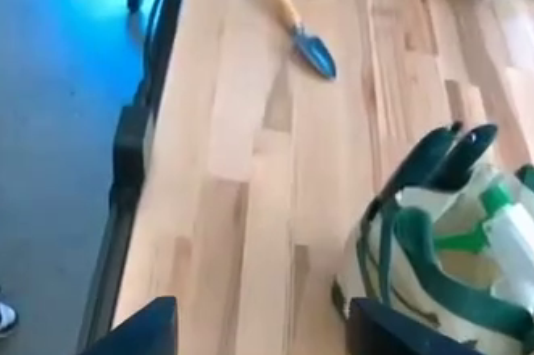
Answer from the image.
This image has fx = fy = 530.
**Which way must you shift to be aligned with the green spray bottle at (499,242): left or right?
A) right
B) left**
A

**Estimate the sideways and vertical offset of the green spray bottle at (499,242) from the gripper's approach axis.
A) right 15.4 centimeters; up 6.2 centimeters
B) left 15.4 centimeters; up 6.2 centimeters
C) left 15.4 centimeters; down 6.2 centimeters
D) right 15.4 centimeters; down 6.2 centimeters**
D

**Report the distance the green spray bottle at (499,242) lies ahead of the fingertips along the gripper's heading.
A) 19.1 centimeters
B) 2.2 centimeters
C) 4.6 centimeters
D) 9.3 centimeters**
A

